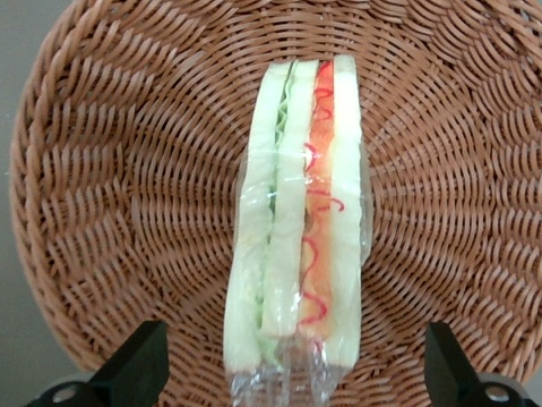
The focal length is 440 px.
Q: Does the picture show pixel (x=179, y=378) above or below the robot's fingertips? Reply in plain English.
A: Pixel (x=179, y=378) appears below the robot's fingertips in the picture.
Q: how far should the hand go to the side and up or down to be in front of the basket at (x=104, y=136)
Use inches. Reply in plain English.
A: 4.4 inches left and 2.6 inches up, roughly.
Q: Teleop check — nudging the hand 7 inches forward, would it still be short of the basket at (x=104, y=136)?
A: Nope.
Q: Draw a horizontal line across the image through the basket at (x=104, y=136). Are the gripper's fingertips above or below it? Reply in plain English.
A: The gripper's fingertips appear below the basket at (x=104, y=136) in the image.
